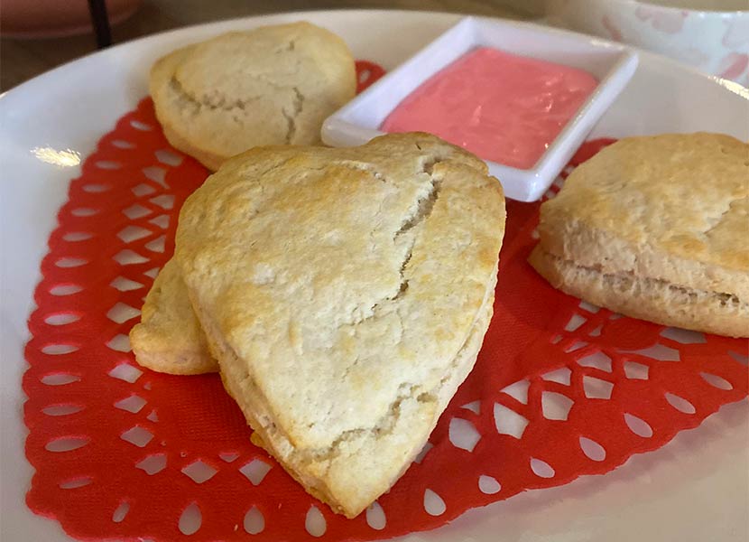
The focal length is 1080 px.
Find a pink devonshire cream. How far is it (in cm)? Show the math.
Position in the image: (496, 105)
Edge pixels: (388, 116), (587, 98)
Span in the image = sqrt((587 - 388)^2 + (116 - 98)^2) = 200 px
True span: about 5.2 cm
Distance from the camera = focal length * true span / span in the image = 1080 * 5.2 / 200 = 28.1 cm
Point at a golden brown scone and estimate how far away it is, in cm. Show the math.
Position in the image: (344, 299)
Edge pixels: (328, 502), (357, 147)
Span in the image = sqrt((357 - 328)^2 + (502 - 147)^2) = 356 px
True span: about 7.1 cm
Distance from the camera = focal length * true span / span in the image = 1080 * 7.1 / 356 = 21.5 cm
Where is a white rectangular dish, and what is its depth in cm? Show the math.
Position in the image: (512, 42)
Edge pixels: (325, 123), (631, 77)
Span in the image = sqrt((631 - 325)^2 + (123 - 77)^2) = 309 px
True span: about 8.2 cm
Distance from the camera = focal length * true span / span in the image = 1080 * 8.2 / 309 = 28.7 cm
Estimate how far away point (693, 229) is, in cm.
23.8
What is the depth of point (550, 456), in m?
0.219
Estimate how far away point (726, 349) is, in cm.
24.1
